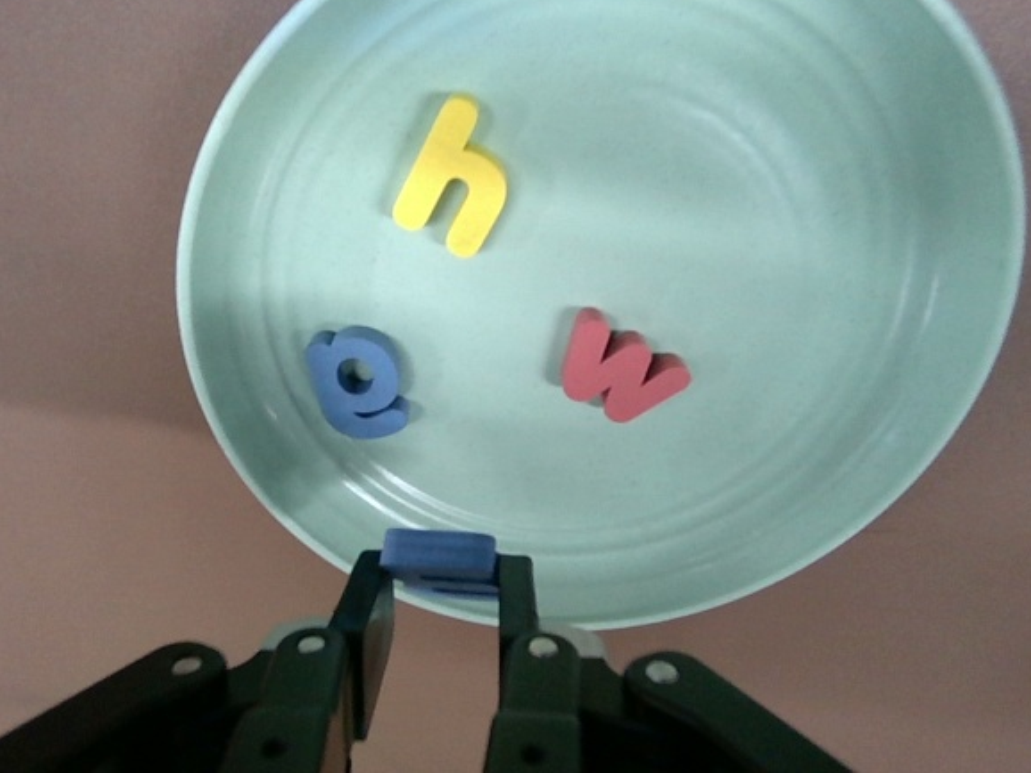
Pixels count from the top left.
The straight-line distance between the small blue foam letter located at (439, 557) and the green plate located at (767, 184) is 11.9 centimetres.
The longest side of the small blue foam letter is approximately 2.4 centimetres.
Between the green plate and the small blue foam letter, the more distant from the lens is the green plate.
